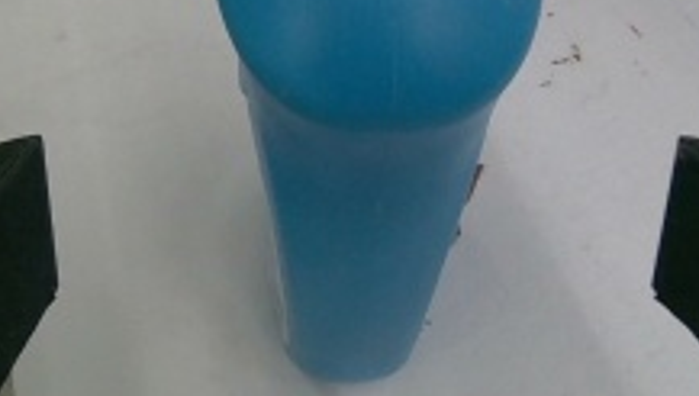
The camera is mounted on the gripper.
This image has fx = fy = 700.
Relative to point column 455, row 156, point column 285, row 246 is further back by 36 mm.
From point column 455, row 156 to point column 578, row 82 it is 199 mm.
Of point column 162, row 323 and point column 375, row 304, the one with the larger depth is point column 162, row 323.
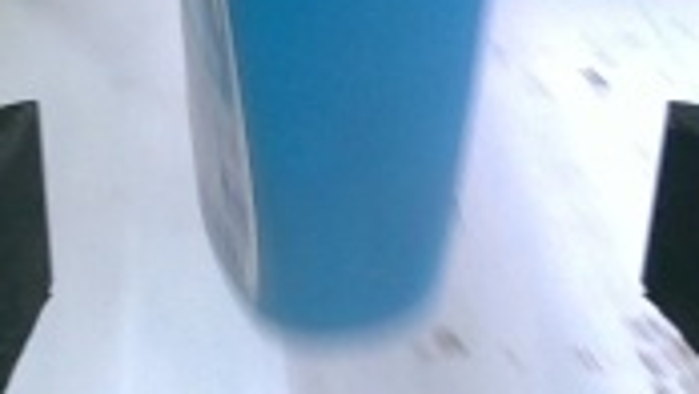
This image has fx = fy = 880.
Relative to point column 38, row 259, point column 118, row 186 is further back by 223 mm.
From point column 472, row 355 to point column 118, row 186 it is 137 mm.
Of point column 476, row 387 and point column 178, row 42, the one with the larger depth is point column 178, row 42.
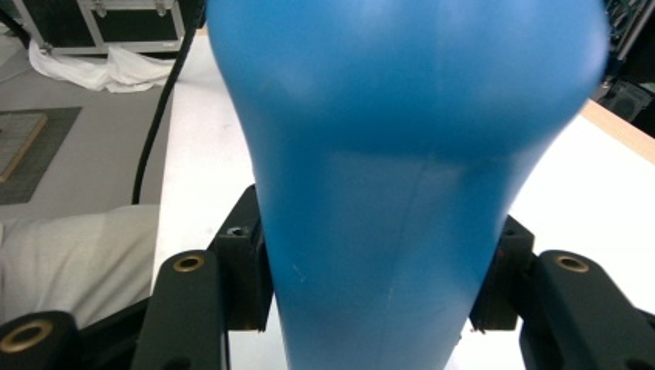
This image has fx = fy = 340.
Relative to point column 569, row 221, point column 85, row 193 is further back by 840 mm.
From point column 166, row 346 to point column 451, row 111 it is 50 mm.
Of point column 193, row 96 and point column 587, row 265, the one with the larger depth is point column 193, row 96.
